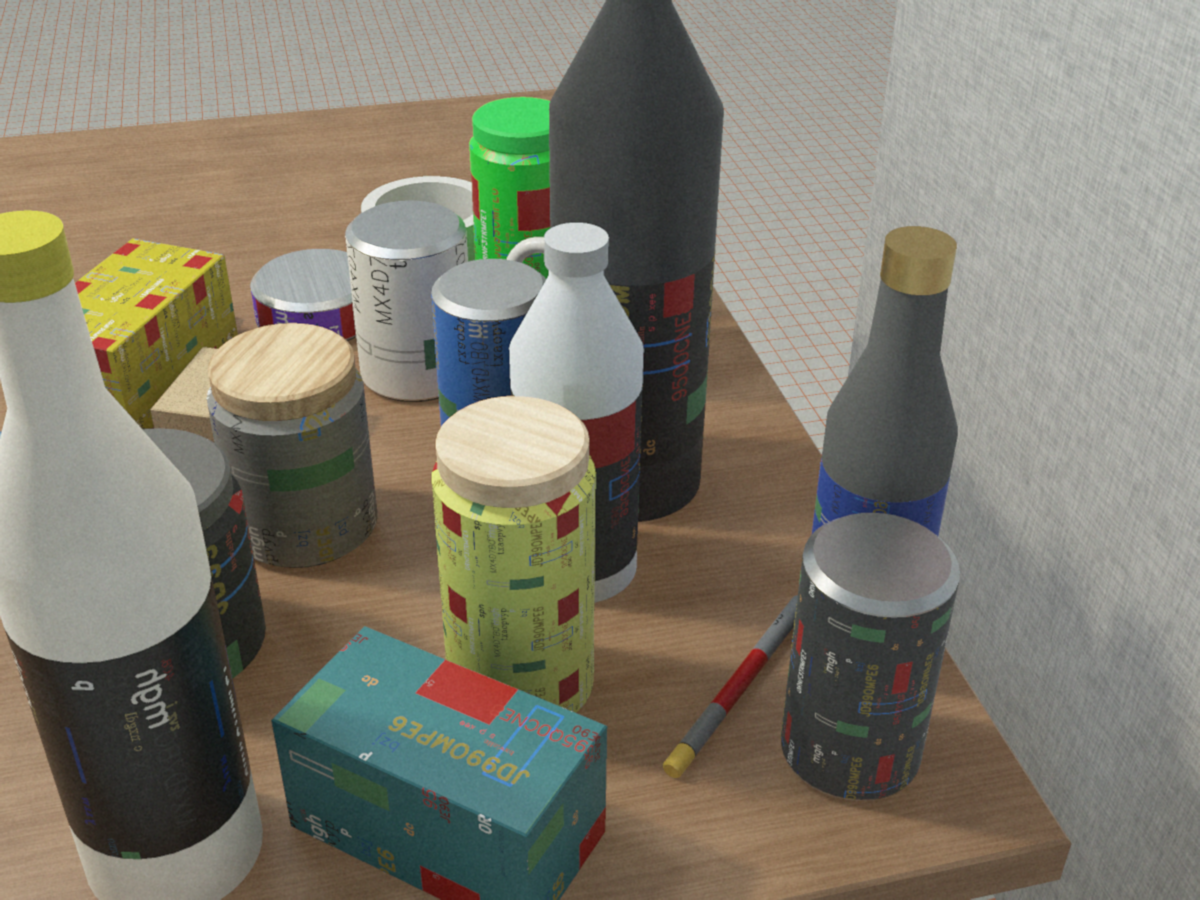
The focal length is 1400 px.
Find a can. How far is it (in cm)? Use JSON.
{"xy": [400, 292], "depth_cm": 85.1}
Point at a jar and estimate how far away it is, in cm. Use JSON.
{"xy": [518, 546], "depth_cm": 59.9}
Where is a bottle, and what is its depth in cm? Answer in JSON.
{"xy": [112, 606], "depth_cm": 48.9}
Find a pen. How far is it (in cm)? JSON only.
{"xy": [730, 692], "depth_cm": 68.4}
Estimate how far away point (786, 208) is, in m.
2.731
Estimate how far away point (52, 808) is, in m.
0.635
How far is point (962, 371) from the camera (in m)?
1.358
